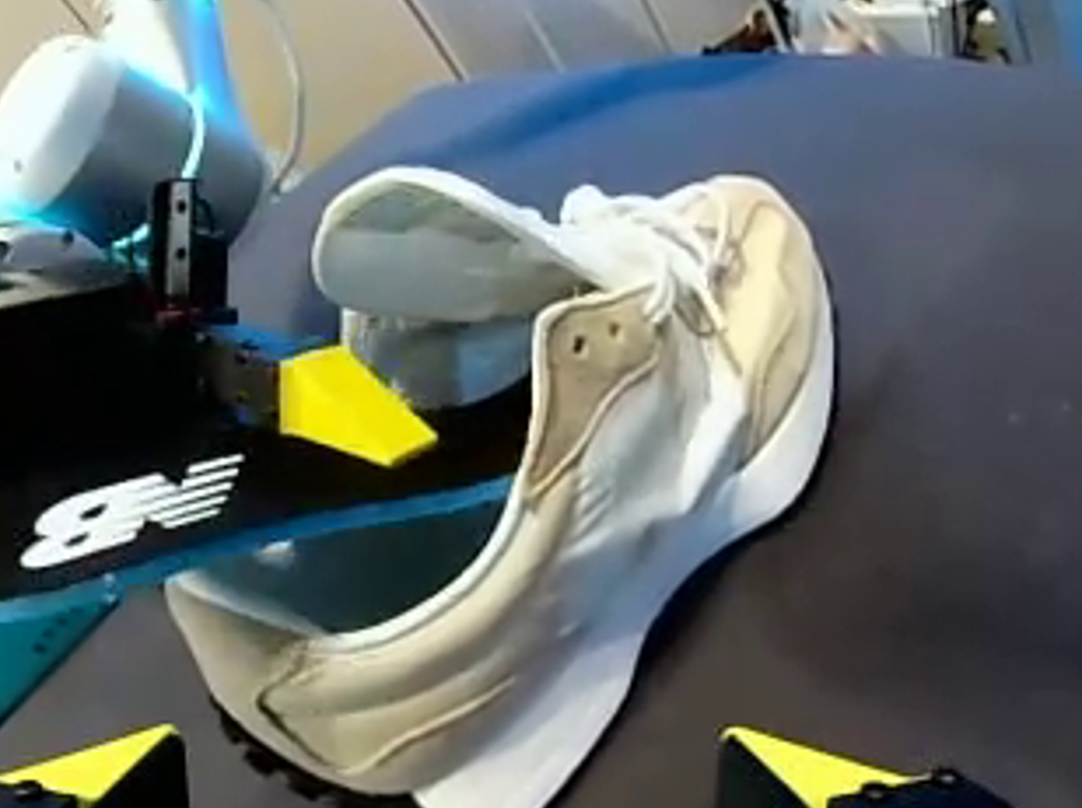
Q: Longest visible extent of the white padded tongue at 411,243? Roughly is fine.
A: 0.07m
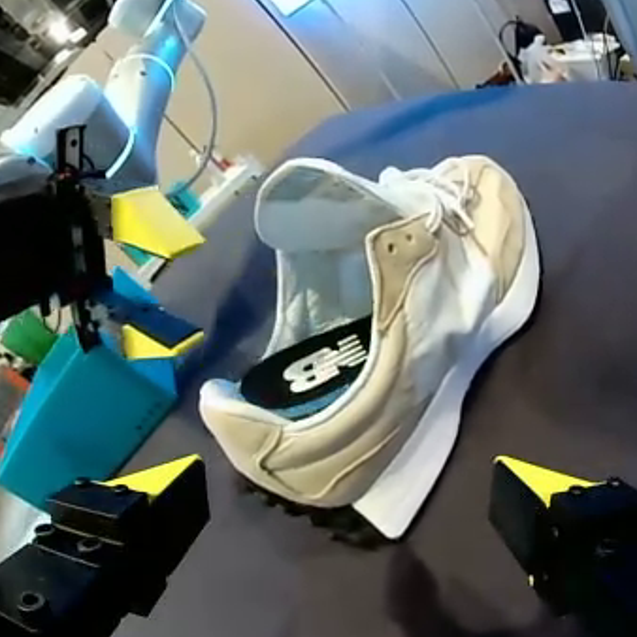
Q: Longest visible extent of the tongue at 313,208? Roughly is fine.
A: 0.08m
